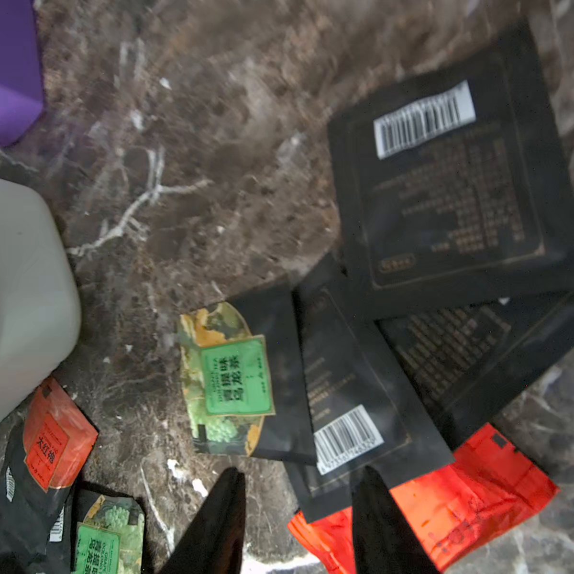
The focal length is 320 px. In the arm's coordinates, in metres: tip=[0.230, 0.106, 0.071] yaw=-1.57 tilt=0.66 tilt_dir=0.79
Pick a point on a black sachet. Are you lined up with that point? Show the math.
Black sachet: at (352, 448)
Where the gripper would land, going straight down: (353, 416)
Gap right in the picture: about 0.000 m
Gap up in the picture: about -0.013 m
Picture right, in the arm's axes = (cos(yaw), sin(yaw)) = (cos(-1.57), sin(-1.57)) = (0.001, -1.000)
Picture up, in the arm's axes = (-sin(yaw), cos(yaw)) = (1.000, 0.001)
Move = gap right * picture right + gap up * picture up = 0.000 * (0.001, -1.000) + (-0.013) * (1.000, 0.001) = (-0.013, 0.000) m
Goal = tip + move = (0.230, 0.106) + (-0.013, 0.000) = (0.217, 0.106) m
Distance to move = sqrt((-0.013)^2 + 0.000^2) = 0.013 m
Lined up (within 0.02 m)? 0.013 < 0.02, so yes
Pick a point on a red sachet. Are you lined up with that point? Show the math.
Red sachet: at (472, 501)
Where the gripper would land, going straight down: (353, 416)
Gap right in the picture: about 0.046 m
Gap up in the picture: about -0.021 m
Picture right, in the arm's axes = (cos(yaw), sin(yaw)) = (cos(-1.57), sin(-1.57)) = (0.001, -1.000)
Picture up, in the arm's axes = (-sin(yaw), cos(yaw)) = (1.000, 0.001)
Move = gap right * picture right + gap up * picture up = 0.046 * (0.001, -1.000) + (-0.021) * (1.000, 0.001) = (-0.021, -0.046) m
Goal = tip + move = (0.230, 0.106) + (-0.021, -0.046) = (0.209, 0.060) m
Distance to move = sqrt((-0.021)^2 + (-0.046)^2) = 0.051 m
Lined up (within 0.02 m)? 0.051 >= 0.02, so no
